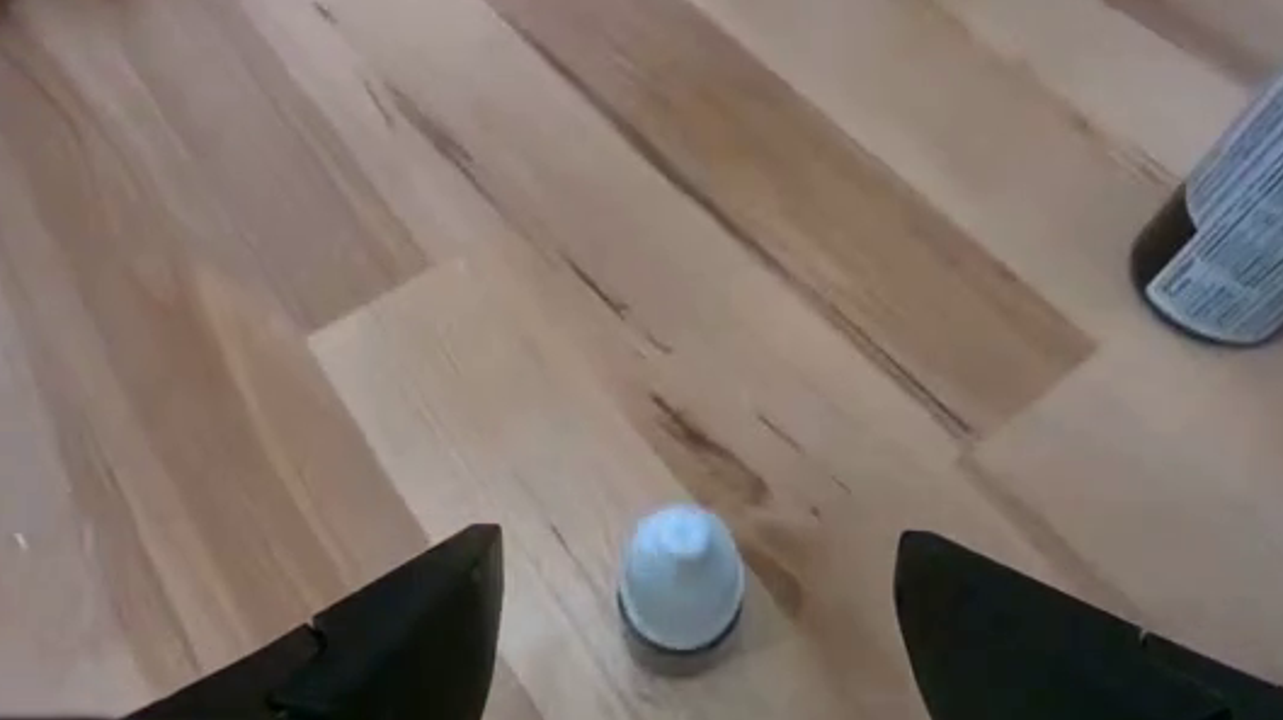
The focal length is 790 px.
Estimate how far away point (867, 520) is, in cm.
14.4
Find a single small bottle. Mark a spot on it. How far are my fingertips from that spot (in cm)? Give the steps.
Where the fingertips would meet: at (716, 570), depth ≈ 11.0 cm
Single small bottle: at (680, 580), depth ≈ 9.8 cm
Forward = object depth - fingertip depth = 9.8 - 11.0 = -1.2 cm
Right of the fingertips ≈ -0.6 cm
Down from the fingertips ≈ -0.1 cm
Straight-line distance = √(forward² + right² + down²) = √((-1.2)² + (-0.6)² + (-0.1)²) = 1.3 cm
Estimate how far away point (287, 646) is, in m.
0.069
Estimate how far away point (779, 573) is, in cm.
14.0
